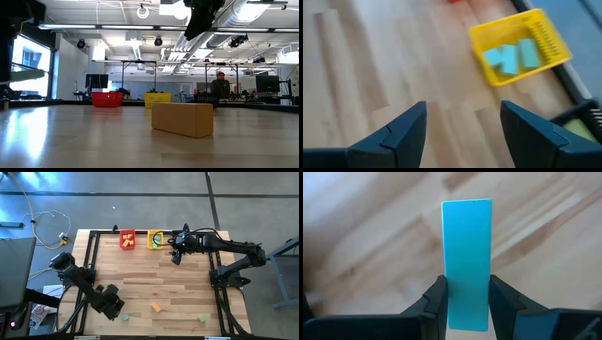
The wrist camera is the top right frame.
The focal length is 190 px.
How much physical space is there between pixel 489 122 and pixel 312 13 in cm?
40.2

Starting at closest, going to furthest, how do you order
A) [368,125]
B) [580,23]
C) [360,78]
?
[368,125], [360,78], [580,23]

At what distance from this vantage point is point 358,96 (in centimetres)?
32.9

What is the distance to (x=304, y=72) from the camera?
0.330 meters

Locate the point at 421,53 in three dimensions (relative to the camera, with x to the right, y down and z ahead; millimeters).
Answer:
(-60, -60, 370)

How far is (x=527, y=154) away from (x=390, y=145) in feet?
0.175

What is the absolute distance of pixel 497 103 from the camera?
35.7 cm

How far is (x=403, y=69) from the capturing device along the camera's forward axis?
0.355m

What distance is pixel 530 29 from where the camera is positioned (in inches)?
15.43

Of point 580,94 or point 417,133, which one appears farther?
point 580,94

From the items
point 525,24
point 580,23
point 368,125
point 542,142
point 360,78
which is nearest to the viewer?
point 542,142

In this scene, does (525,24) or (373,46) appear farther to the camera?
(525,24)

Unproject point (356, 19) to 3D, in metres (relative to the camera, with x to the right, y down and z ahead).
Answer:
(-0.194, -0.130, 0.375)

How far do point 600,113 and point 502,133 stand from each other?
16.4 cm

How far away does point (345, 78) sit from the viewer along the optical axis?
0.336 metres

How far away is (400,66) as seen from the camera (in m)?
0.355

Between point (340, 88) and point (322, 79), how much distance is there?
0.119 feet

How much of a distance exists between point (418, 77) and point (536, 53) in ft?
0.786

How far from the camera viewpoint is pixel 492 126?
1.124 ft

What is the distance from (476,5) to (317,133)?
391 mm

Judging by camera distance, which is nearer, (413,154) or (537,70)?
(413,154)

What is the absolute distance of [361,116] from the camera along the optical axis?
0.319 m

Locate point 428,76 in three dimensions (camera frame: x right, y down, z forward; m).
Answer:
(-0.045, -0.015, 0.357)
